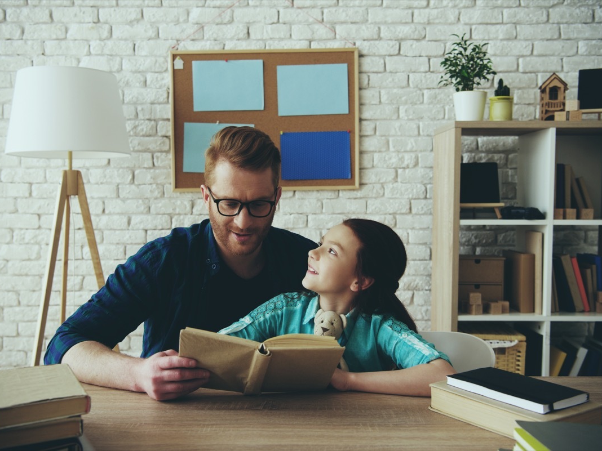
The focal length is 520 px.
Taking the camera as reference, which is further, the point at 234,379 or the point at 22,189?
the point at 22,189

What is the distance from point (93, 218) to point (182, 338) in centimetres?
211

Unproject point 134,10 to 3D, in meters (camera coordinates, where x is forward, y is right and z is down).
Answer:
(2.83, -0.91, -1.18)

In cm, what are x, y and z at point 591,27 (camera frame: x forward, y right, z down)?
(291, 159, -109)

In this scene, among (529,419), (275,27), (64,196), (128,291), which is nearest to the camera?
(529,419)

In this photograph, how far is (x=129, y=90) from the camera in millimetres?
2850

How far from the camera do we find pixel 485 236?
2.96 m

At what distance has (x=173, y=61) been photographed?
2.84 m

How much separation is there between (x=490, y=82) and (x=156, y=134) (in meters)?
1.87

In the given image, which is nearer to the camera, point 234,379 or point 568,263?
point 234,379

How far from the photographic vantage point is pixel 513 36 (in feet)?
9.53

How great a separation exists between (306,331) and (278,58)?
191 cm

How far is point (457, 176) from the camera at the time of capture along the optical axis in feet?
8.27

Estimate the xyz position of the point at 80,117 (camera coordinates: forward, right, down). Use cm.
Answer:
(228, -98, -48)

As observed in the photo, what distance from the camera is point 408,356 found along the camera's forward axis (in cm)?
125

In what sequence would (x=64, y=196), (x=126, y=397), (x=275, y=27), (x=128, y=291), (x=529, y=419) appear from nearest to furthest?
(x=529, y=419)
(x=126, y=397)
(x=128, y=291)
(x=64, y=196)
(x=275, y=27)

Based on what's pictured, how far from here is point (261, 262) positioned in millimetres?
1789

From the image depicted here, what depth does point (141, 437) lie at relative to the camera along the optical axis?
933 mm

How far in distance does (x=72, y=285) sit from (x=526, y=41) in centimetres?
284

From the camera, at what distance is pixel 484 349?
145cm

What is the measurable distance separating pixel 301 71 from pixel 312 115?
25 cm

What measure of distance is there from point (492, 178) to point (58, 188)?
211 centimetres

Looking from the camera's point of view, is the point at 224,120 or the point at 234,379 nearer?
the point at 234,379
